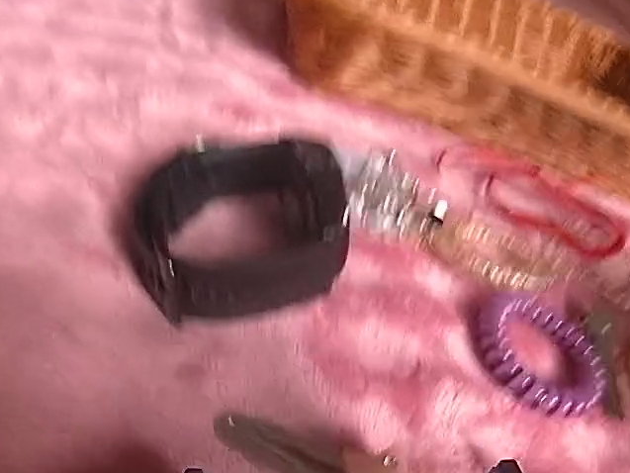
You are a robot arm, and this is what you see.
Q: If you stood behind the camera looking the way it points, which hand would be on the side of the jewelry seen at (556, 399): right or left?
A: right
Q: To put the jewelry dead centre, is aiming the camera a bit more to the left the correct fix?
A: no
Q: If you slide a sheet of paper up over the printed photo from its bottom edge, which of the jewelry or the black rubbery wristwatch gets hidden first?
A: the jewelry
